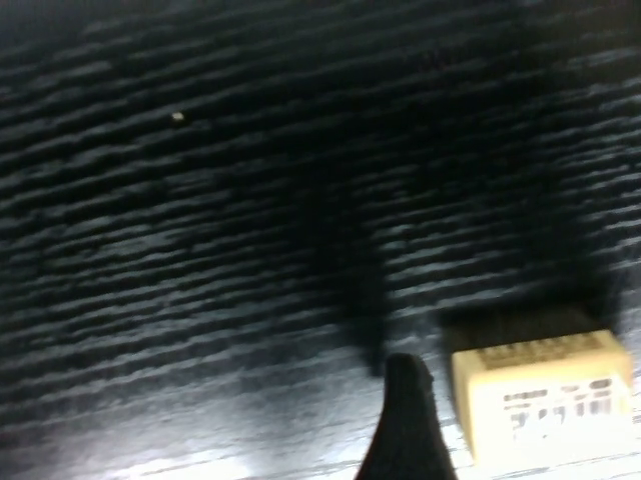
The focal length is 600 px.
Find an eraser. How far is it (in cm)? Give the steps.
Location: (544, 402)
Edge pixels: (459, 415), (631, 389)
Span in pixels = √((631 - 459)² + (415 - 389)²) = 174 px
True span ≈ 3.4 cm
Distance from the camera = focal length × true span / span in pixels = 600 × 3.4 / 174 = 11.7 cm
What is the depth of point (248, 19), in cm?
12.3
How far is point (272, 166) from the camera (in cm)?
12.8
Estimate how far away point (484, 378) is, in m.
0.120
